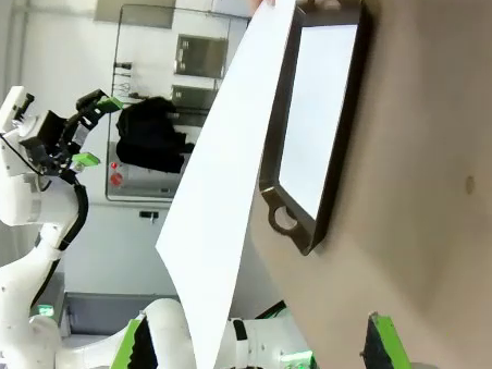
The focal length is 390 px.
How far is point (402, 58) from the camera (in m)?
0.407
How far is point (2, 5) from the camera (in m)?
2.970
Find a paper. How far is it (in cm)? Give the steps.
Position in the image: (321, 76)
Edges: (298, 203), (330, 26)
Apparent size = √((330 - 298)² + (203 - 26)²) = 180 px
Physical size ≈ 29.9 cm
Depth = focal length · physical size / apparent size = 390 · 29.9 / 180 = 64.8 cm
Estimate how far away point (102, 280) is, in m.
4.809
